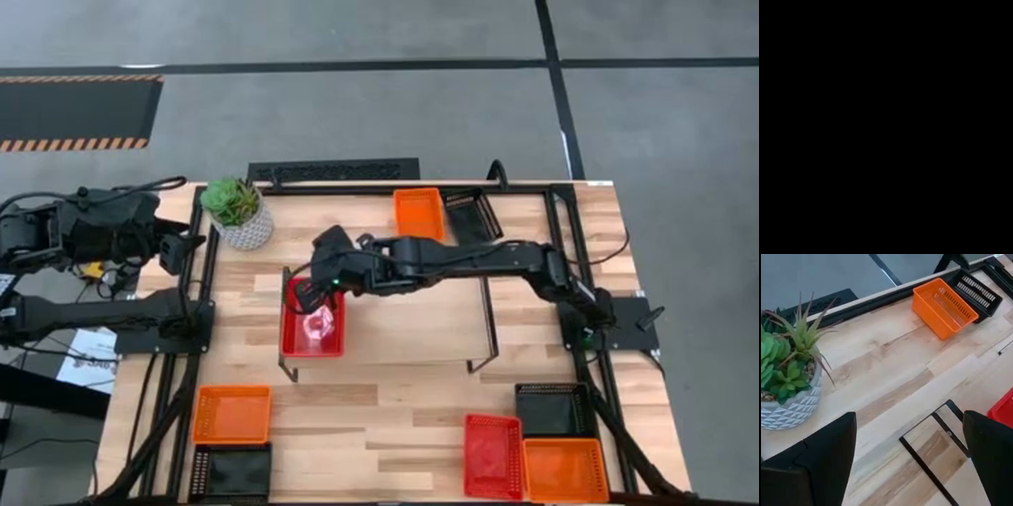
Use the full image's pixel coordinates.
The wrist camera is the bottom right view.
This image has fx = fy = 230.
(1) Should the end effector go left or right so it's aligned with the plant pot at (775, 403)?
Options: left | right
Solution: left
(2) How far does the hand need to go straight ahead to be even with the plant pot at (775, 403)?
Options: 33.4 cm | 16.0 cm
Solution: 16.0 cm
